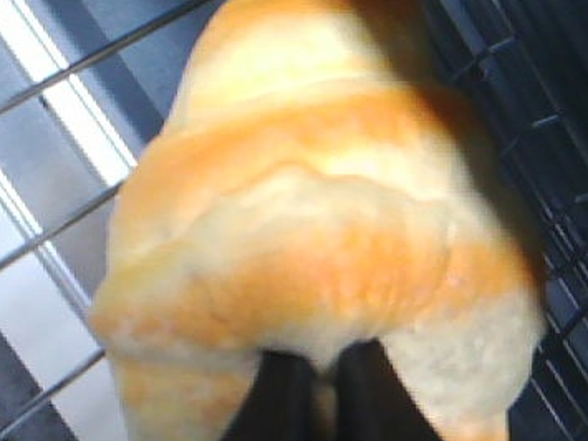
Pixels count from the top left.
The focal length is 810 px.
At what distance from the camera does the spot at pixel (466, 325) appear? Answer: Seen from the camera, the spot at pixel (466, 325) lies at a depth of 0.125 m.
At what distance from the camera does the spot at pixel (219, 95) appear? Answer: Seen from the camera, the spot at pixel (219, 95) lies at a depth of 0.133 m.
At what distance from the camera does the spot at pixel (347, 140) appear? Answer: Seen from the camera, the spot at pixel (347, 140) lies at a depth of 0.122 m.
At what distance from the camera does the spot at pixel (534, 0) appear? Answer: Seen from the camera, the spot at pixel (534, 0) lies at a depth of 0.293 m.
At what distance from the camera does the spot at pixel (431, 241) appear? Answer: Seen from the camera, the spot at pixel (431, 241) lies at a depth of 0.122 m.
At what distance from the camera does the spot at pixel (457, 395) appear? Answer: Seen from the camera, the spot at pixel (457, 395) lies at a depth of 0.125 m.
